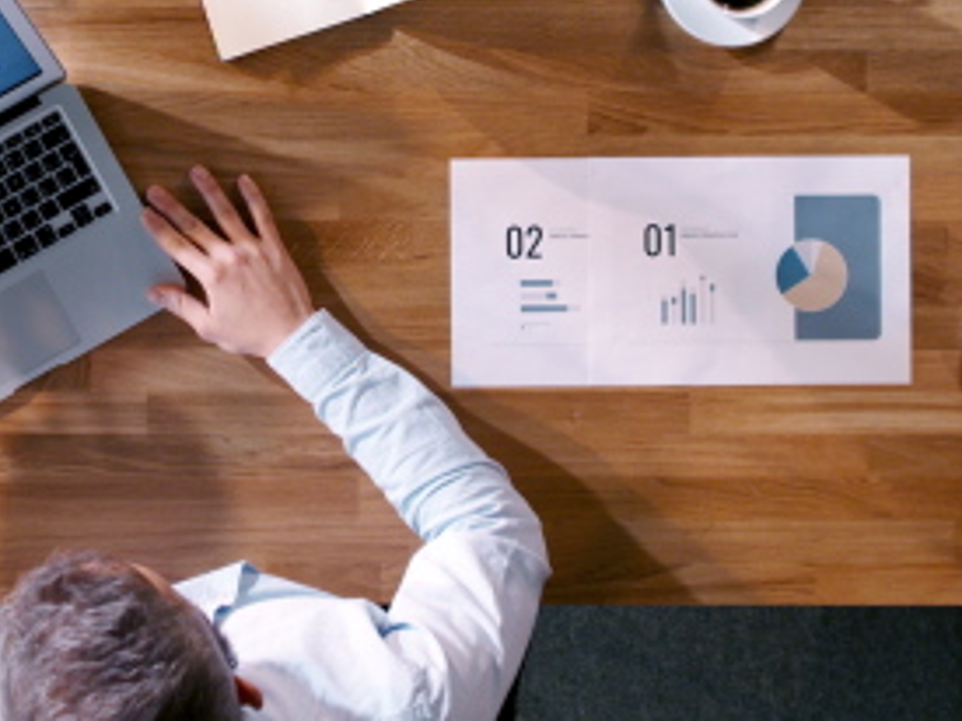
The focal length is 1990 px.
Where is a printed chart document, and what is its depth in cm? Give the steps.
Position in the image: (680, 271)
Edge pixels: (453, 271), (907, 271)
Size in the image = 907 - 453 = 454 px
True size ≈ 42.8 cm
Depth = focal length * true size / size in the image = 1990 * 42.8 / 454 = 187.6 cm
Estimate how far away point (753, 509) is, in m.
1.877
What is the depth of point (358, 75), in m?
1.873
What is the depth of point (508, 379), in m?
1.876
